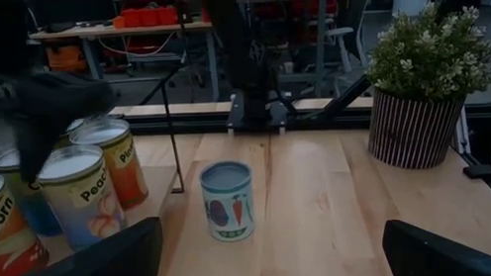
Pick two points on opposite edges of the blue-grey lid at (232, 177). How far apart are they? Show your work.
Actual span ≈ 6.3 cm
Endpoints: (200, 177), (250, 177)
Span in pixels = 250 - 200 = 50 px
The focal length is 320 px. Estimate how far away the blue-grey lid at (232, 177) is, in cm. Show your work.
Distance = focal length × actual span / span in pixels = 320 × 6.3 / 50 = 40.3 cm
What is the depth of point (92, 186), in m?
0.319
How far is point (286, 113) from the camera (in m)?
0.719
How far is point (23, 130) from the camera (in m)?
0.232
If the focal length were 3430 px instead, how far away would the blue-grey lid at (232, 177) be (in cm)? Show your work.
Distance = focal length × actual span / span in pixels = 3430 × 6.3 / 50 = 432.2 cm
